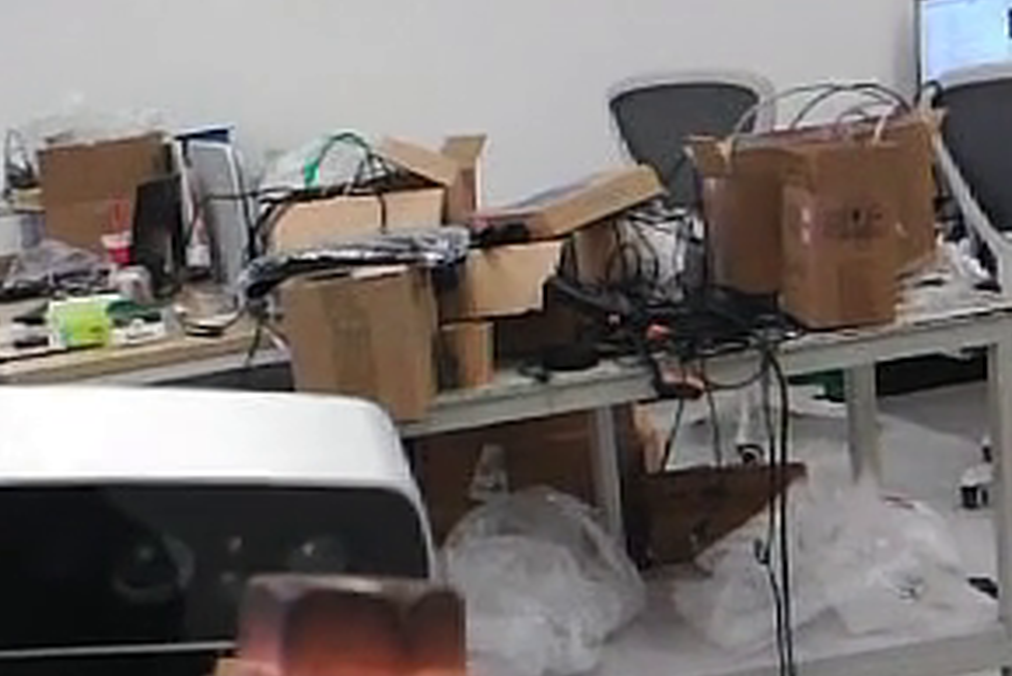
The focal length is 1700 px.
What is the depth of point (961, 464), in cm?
406.5
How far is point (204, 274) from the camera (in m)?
3.859
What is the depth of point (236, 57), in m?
4.596
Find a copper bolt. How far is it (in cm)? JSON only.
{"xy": [351, 663], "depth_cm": 10.5}
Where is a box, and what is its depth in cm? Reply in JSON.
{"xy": [362, 330], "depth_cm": 253.9}
